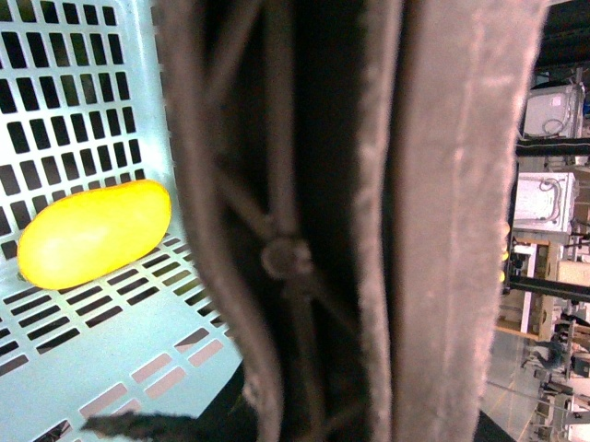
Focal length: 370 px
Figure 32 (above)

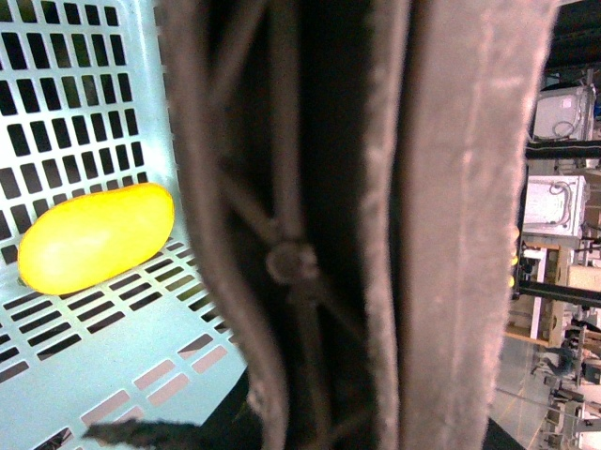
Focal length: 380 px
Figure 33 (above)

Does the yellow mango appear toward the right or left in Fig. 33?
left
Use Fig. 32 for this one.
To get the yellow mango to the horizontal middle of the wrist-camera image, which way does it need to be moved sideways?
right
